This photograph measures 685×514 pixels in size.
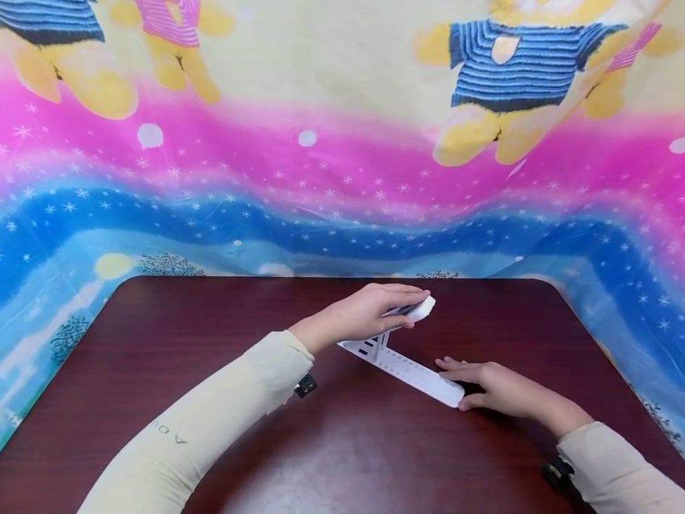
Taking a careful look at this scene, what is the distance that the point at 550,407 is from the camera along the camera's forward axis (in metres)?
0.458

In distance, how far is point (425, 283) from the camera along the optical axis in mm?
826

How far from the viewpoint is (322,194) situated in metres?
0.575

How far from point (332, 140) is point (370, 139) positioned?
0.057 m

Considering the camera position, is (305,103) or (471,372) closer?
(305,103)

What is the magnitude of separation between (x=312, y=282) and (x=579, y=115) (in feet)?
1.975

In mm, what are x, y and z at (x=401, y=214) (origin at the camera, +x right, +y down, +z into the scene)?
(104, -84, 595)

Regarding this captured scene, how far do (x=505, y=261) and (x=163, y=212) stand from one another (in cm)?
71.8

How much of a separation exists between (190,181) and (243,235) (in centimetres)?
15.9

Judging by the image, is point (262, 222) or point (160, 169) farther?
point (262, 222)

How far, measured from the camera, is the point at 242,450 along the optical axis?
1.574 ft

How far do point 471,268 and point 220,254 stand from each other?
569 millimetres

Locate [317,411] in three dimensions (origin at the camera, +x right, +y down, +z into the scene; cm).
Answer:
(-4.0, 27.9, 54.2)

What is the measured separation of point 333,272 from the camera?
777 millimetres

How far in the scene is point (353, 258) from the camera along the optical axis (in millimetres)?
716

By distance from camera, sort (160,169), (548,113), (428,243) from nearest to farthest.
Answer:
1. (548,113)
2. (160,169)
3. (428,243)

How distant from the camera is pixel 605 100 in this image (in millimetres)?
521

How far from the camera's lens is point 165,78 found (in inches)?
18.45

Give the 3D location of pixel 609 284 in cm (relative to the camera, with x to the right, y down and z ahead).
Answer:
(51.7, 6.0, 66.8)

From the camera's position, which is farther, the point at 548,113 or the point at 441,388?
the point at 441,388

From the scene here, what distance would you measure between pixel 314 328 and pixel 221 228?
35.0 cm

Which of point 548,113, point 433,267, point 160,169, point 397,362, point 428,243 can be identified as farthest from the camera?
point 433,267

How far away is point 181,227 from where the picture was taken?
2.047ft
